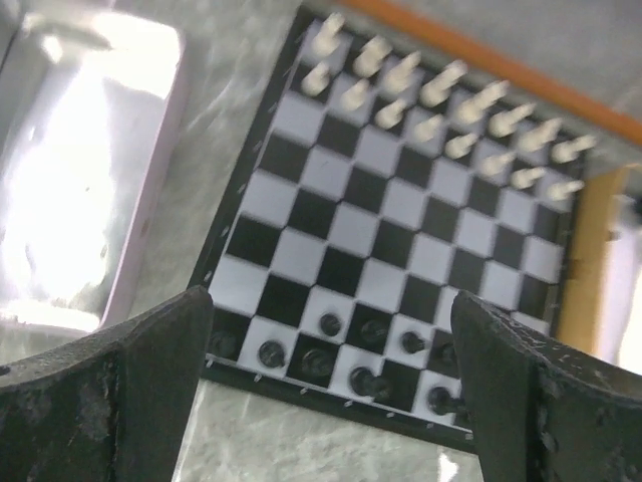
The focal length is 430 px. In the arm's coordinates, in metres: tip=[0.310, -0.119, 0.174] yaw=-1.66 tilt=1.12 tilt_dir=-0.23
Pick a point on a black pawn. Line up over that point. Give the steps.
Black pawn: pixel (270, 351)
Spot straight below the gripper: (276, 315)
Gap right in the image: about -0.004 m
Gap up in the image: about -0.023 m
Image right, in the arm's axes = (cos(yaw), sin(yaw)) = (cos(-1.66), sin(-1.66)) = (-0.089, -0.996)
Image up, in the arm's axes = (-sin(yaw), cos(yaw)) = (0.996, -0.089)
Move = gap right * image right + gap up * image up = -0.004 * (-0.089, -0.996) + (-0.023) * (0.996, -0.089) = (-0.023, 0.006) m
Target = tip + move = (0.310, -0.119) + (-0.023, 0.006) = (0.287, -0.113) m
Distance to move = sqrt((-0.023)^2 + 0.006^2) = 0.024 m
Lined up to begin with (within 0.02 m)? 0.024 >= 0.02, so no
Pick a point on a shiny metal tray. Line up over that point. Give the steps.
Shiny metal tray: pixel (37, 221)
Spot straight below the gripper: (276, 315)
Gap right in the image: about -0.153 m
Gap up in the image: about 0.056 m
Image right, in the arm's axes = (cos(yaw), sin(yaw)) = (cos(-1.66), sin(-1.66)) = (-0.089, -0.996)
Image up, in the arm's axes = (-sin(yaw), cos(yaw)) = (0.996, -0.089)
Move = gap right * image right + gap up * image up = -0.153 * (-0.089, -0.996) + 0.056 * (0.996, -0.089) = (0.069, 0.147) m
Target = tip + move = (0.310, -0.119) + (0.069, 0.147) = (0.379, 0.028) m
Distance to move = sqrt(0.069^2 + 0.147^2) = 0.162 m
Lined up to begin with (within 0.02 m)? 0.162 >= 0.02, so no
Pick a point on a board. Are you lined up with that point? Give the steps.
Board: pixel (371, 221)
Spot straight below the gripper: (276, 315)
Gap right in the image: about 0.066 m
Gap up in the image: about 0.069 m
Image right, in the arm's axes = (cos(yaw), sin(yaw)) = (cos(-1.66), sin(-1.66)) = (-0.089, -0.996)
Image up, in the arm's axes = (-sin(yaw), cos(yaw)) = (0.996, -0.089)
Move = gap right * image right + gap up * image up = 0.066 * (-0.089, -0.996) + 0.069 * (0.996, -0.089) = (0.063, -0.072) m
Target = tip + move = (0.310, -0.119) + (0.063, -0.072) = (0.373, -0.191) m
Distance to move = sqrt(0.063^2 + (-0.072)^2) = 0.096 m
Lined up (within 0.02 m)? 0.096 >= 0.02, so no
